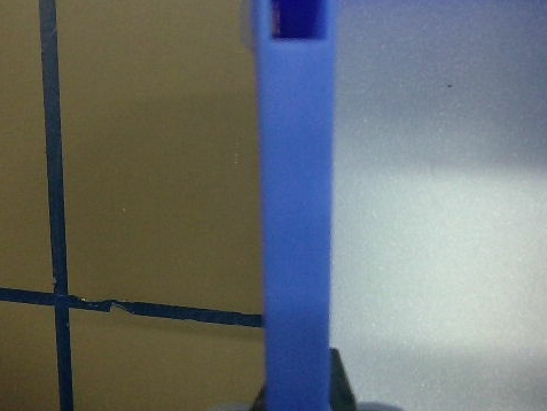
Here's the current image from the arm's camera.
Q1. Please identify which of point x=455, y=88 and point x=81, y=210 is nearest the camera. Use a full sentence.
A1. Of point x=455, y=88 and point x=81, y=210, the camera is closer to point x=455, y=88.

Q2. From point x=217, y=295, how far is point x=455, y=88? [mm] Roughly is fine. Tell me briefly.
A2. Point x=217, y=295 and point x=455, y=88 are 193 millimetres apart.

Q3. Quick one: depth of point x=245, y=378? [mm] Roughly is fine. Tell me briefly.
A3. Point x=245, y=378 sits 365 millimetres from the camera.

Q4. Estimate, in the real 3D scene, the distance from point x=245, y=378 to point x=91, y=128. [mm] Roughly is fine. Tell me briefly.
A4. The Euclidean distance from point x=245, y=378 to point x=91, y=128 measures 194 millimetres.

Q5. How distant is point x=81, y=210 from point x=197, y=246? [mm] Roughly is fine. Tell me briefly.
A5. From point x=197, y=246 to point x=81, y=210 it is 78 millimetres.

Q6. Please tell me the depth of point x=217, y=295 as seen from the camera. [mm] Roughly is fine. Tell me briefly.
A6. Along the camera's viewing axis, point x=217, y=295 is 349 millimetres out.

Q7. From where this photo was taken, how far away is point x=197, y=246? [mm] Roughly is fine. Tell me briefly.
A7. The camera depth at point x=197, y=246 is 340 millimetres.

